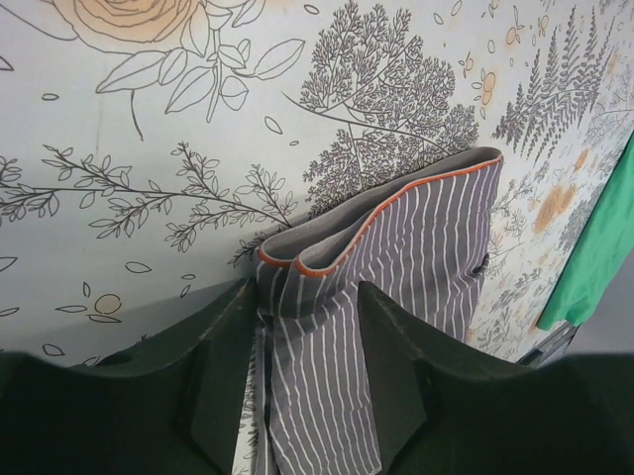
Input: What depth does the camera see point (466,281) at?
(A) 23.3 centimetres
(B) 16.4 centimetres
Output: A
Input: Find the distance between point (584,97) and point (84,128).
(A) 17.5 centimetres
(B) 33.8 centimetres
Output: B
Input: Which one is more in the foreground, point (39,129) or point (418,206)?
(A) point (418,206)
(B) point (39,129)
Output: B
Input: what's the real distance point (39,129) to point (550,122)
(A) 29.9 centimetres
(B) 20.2 centimetres
Output: A
